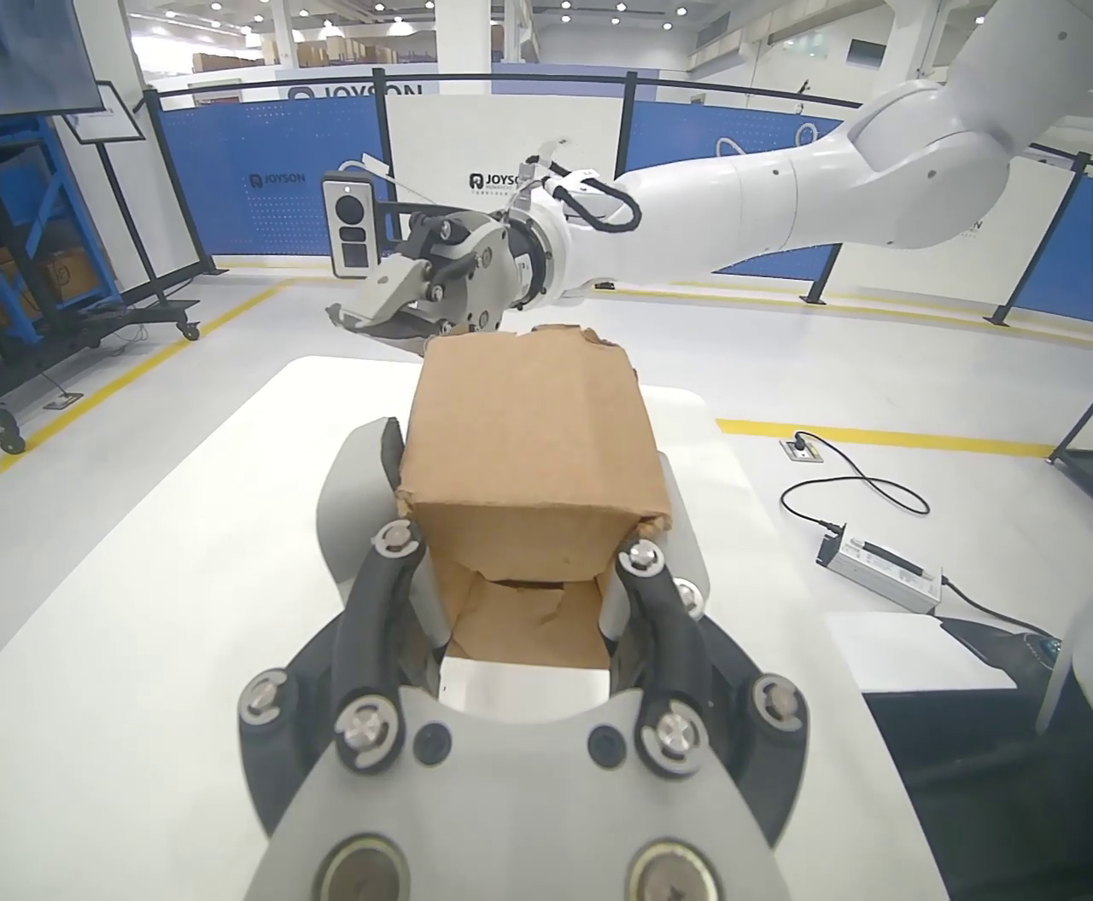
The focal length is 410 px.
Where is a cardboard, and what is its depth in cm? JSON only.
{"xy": [529, 461], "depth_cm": 10.1}
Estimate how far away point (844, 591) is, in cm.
102.3
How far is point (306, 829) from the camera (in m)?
0.048
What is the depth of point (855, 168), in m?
0.258
